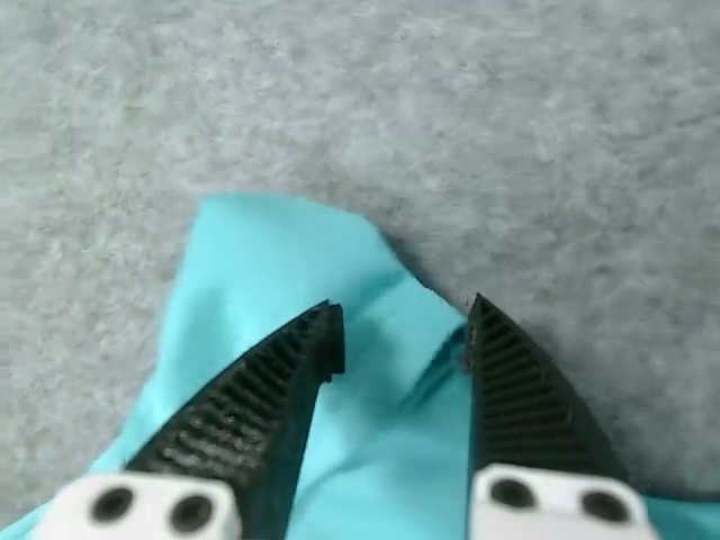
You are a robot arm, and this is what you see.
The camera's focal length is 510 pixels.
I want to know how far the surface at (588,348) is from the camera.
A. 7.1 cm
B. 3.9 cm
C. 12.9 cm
C
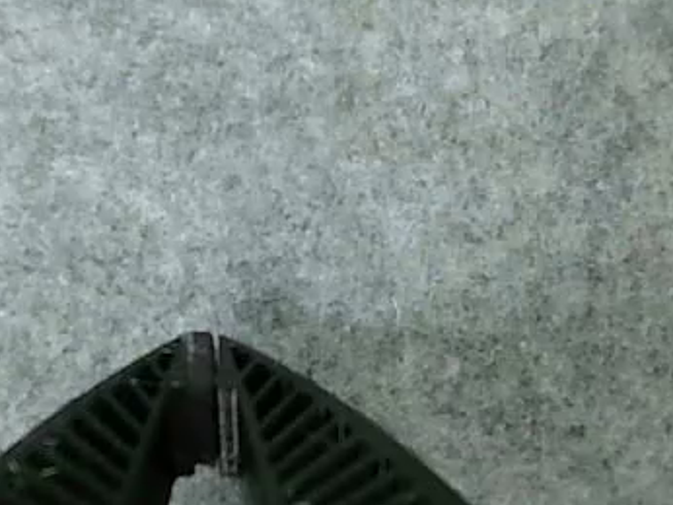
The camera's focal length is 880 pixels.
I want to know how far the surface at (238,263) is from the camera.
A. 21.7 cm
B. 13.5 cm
B
